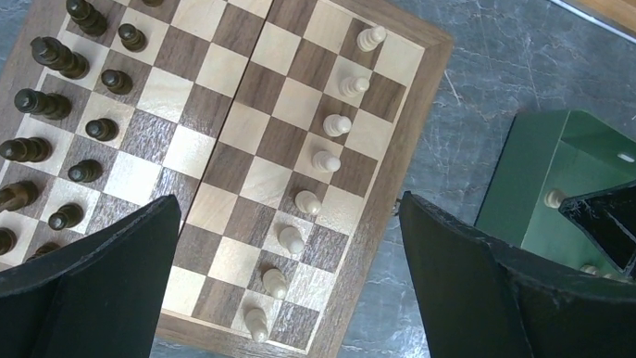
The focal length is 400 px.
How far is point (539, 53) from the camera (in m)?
0.361
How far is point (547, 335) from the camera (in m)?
0.063
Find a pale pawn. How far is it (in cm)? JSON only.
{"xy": [370, 38], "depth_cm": 28.1}
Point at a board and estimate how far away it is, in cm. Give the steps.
Position in the image: (243, 64)
Edge pixels: (5, 68), (389, 214)
Apparent size = √((389 - 5)² + (214 - 68)²) = 411 px
Real size ≈ 28.4 cm
Distance = focal length · real size / apparent size = 400 · 28.4 / 411 = 27.6 cm
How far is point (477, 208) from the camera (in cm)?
35.3
